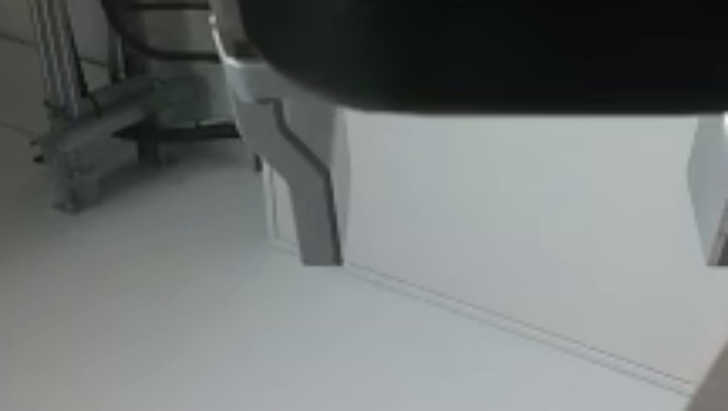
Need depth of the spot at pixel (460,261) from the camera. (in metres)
1.649 m.
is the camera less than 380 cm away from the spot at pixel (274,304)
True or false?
True.
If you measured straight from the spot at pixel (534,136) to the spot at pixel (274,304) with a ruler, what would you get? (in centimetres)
54.7 cm.
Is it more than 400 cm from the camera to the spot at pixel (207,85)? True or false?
False.
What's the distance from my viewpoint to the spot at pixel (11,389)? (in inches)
62.3 in.
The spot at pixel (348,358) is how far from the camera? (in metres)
1.603 m.
